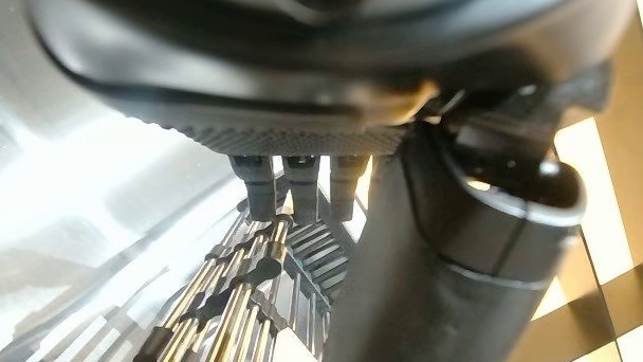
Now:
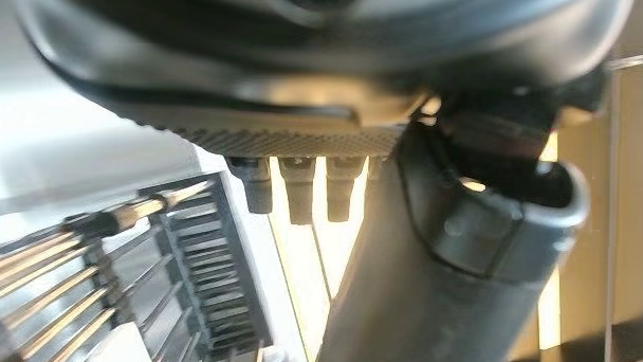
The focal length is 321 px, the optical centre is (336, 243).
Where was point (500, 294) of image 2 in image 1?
on the gripper
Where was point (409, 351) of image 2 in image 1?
on the gripper
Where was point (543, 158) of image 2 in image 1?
on the gripper
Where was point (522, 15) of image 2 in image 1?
on the gripper
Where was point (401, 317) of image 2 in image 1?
on the gripper
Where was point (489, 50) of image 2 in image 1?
on the gripper
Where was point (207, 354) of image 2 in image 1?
hidden
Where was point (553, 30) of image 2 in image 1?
on the gripper
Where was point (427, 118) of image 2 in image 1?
on the gripper
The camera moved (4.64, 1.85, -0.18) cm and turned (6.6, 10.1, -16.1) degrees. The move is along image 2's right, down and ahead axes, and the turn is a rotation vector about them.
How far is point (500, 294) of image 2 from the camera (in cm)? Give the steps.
In image 1: it moves with the camera, so can't triangulate
Depth ≈ 5.5 cm
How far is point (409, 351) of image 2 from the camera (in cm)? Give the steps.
In image 1: it moves with the camera, so can't triangulate
Depth ≈ 6.3 cm
